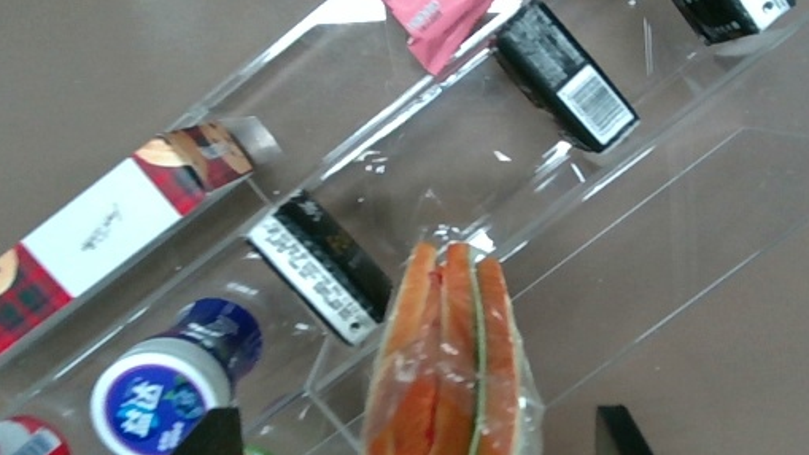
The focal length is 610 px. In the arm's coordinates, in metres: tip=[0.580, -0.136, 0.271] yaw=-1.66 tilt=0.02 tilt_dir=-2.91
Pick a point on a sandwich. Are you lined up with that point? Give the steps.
Sandwich: pixel (452, 416)
Going straight down, the gripper lands at: (436, 318)
Error right in the image ~ 0.006 m
Error up in the image ~ -0.021 m
Image right, in the arm's axes = (cos(yaw), sin(yaw)) = (cos(-1.66), sin(-1.66)) = (-0.089, -0.996)
Image up, in the arm's axes = (-sin(yaw), cos(yaw)) = (0.996, -0.089)
Move = error right * image right + error up * image up = 0.006 * (-0.089, -0.996) + (-0.021) * (0.996, -0.089) = (-0.021, -0.004) m
New position = tip + move = (0.580, -0.136) + (-0.021, -0.004) = (0.559, -0.140) m
Length of the move = sqrt((-0.021)**2 + (-0.004)**2) = 0.021 m
Lined up (within 0.02 m)? 0.021 >= 0.02, so no
